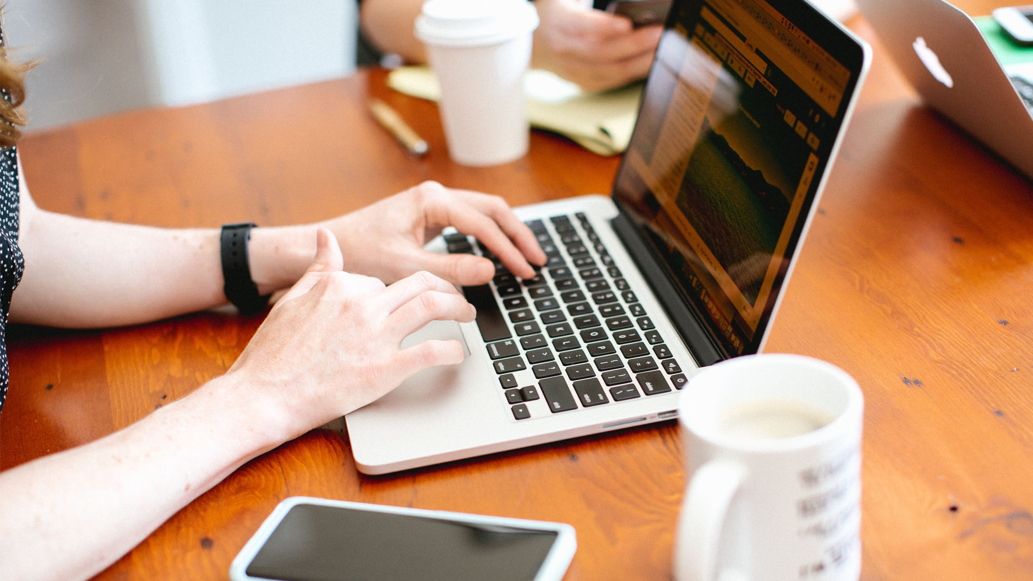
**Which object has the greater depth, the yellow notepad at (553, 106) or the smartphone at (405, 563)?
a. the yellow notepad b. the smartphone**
a. the yellow notepad

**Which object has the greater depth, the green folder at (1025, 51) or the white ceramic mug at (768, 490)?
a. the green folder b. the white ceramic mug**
a. the green folder

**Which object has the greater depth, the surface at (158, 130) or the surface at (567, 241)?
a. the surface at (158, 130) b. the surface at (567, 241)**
a. the surface at (158, 130)

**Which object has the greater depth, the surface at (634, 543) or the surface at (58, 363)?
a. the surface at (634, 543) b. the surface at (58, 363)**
b. the surface at (58, 363)

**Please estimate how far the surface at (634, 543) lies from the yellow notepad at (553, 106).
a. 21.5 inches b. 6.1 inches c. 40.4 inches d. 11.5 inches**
a. 21.5 inches

